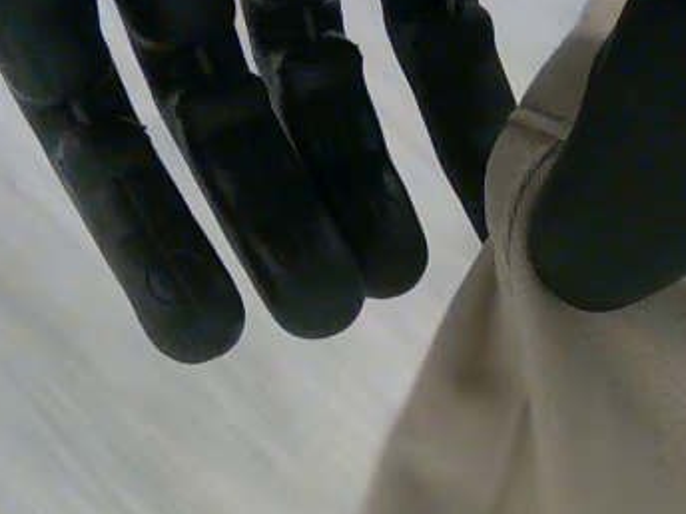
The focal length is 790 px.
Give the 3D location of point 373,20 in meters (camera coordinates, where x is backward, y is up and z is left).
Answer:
(-0.794, 0.231, -0.032)

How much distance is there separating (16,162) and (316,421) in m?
0.310

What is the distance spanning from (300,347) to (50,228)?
8.53 inches

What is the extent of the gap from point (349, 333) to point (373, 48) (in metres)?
0.287

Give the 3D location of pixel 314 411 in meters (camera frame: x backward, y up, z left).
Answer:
(-0.656, -0.131, 0.024)

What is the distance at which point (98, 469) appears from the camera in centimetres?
58.2

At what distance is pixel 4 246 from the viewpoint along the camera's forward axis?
606 millimetres

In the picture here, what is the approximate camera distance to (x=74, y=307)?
0.611 m

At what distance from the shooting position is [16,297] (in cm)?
59.8

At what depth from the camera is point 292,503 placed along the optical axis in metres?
0.626

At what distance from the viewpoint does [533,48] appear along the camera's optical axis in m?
0.866

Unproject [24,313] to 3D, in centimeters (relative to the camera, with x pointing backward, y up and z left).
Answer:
(-59.7, -4.3, 23.5)

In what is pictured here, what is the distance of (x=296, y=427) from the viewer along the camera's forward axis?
2.120 feet

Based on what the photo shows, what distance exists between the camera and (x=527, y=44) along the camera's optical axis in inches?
34.07

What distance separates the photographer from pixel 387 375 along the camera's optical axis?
69.0 centimetres
